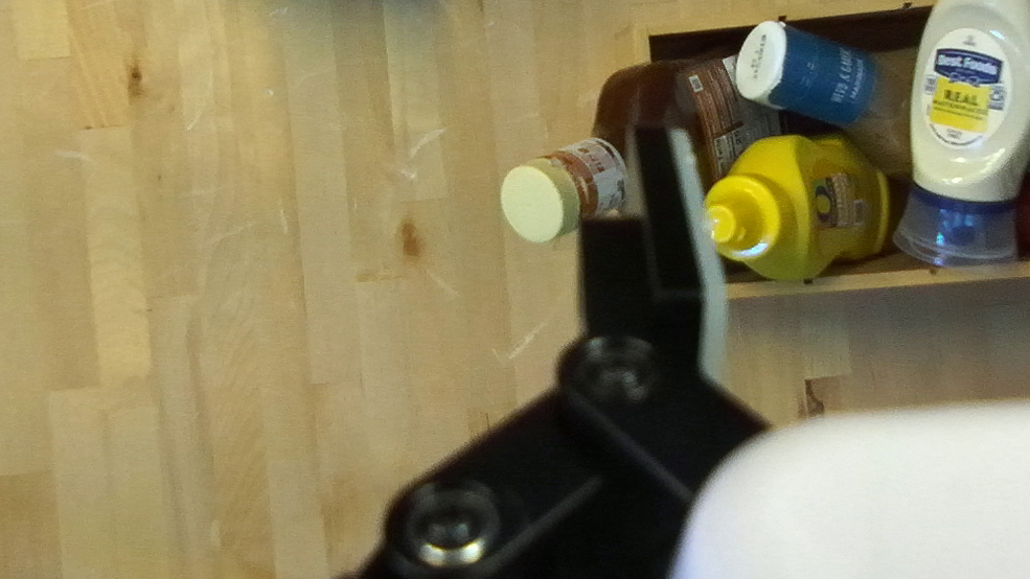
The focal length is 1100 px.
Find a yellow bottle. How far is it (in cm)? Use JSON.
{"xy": [797, 213], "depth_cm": 52.2}
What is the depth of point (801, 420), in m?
0.643
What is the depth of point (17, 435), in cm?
59.6
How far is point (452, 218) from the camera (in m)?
0.621
